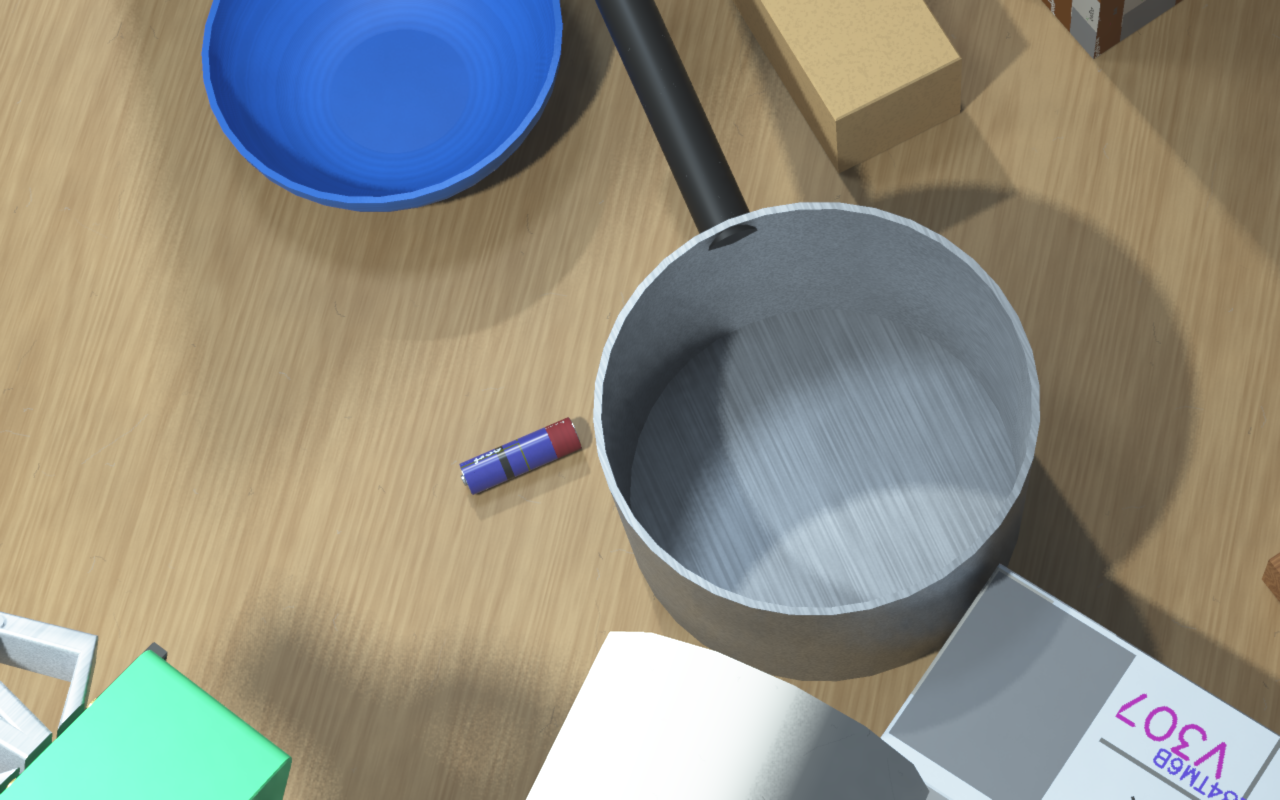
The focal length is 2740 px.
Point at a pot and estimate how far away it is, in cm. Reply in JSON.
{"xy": [807, 413], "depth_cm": 113.8}
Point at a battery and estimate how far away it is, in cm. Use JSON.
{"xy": [520, 456], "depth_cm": 113.2}
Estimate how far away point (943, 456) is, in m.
1.126
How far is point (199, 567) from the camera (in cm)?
114.2
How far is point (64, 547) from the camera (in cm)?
115.1
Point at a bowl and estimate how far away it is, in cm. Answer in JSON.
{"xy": [379, 92], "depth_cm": 121.5}
